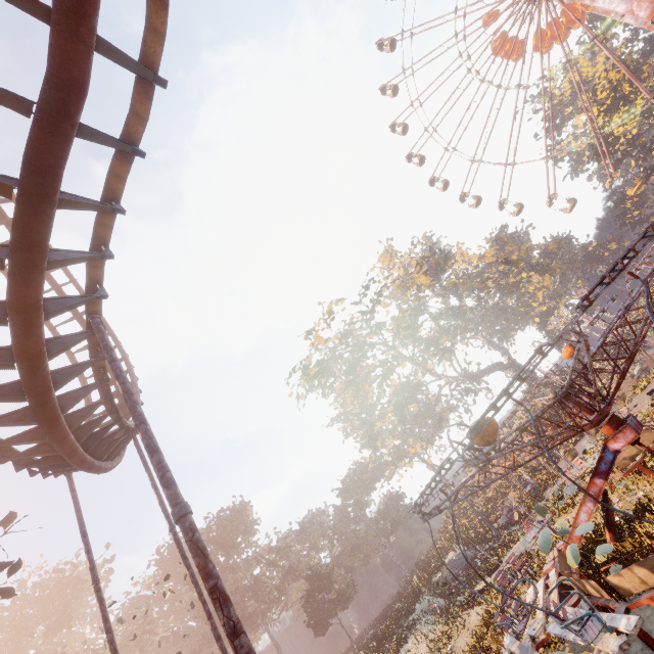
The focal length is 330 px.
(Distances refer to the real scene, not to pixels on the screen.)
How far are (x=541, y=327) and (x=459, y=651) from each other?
64.9 m

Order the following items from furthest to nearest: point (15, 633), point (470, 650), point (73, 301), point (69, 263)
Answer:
point (15, 633), point (470, 650), point (73, 301), point (69, 263)

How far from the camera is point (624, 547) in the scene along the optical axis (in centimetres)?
828

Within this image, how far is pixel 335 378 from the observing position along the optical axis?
37062mm

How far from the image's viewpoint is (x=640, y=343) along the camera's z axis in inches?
289

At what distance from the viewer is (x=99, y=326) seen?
564 cm

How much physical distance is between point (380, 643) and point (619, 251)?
2592 inches

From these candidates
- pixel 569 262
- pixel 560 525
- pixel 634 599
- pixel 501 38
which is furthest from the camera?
pixel 569 262

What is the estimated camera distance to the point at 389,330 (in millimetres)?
39781

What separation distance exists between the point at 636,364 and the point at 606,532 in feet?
91.1

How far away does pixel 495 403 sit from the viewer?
530 cm

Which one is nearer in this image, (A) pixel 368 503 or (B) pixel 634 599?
(B) pixel 634 599

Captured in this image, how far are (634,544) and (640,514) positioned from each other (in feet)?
2.48

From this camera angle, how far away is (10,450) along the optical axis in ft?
24.2

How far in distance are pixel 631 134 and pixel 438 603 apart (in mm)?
55572

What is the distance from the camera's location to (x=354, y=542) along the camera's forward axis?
58.9m

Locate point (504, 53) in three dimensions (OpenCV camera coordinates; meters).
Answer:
(19.72, -30.41, 36.38)

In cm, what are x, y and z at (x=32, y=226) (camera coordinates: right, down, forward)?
(-336, -115, 372)

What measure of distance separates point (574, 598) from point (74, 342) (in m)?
11.4

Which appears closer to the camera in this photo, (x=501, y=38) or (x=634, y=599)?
(x=634, y=599)

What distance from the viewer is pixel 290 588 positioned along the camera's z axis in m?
53.6

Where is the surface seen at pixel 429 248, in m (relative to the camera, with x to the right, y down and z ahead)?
(16.92, -12.88, 53.88)

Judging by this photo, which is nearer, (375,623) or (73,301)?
(73,301)
